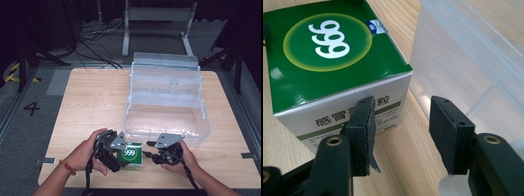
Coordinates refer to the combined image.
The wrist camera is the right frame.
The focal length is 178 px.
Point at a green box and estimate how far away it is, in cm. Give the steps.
Location: (334, 73)
Edges: (271, 84), (407, 63)
Span in pixels = √((407 − 271)² + (84 − 63)²) = 138 px
True span ≈ 7.2 cm
Depth = focal length × true span / span in pixels = 178 × 7.2 / 138 = 9.3 cm
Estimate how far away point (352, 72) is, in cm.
9.8
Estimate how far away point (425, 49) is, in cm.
15.8
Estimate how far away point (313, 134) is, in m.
0.094
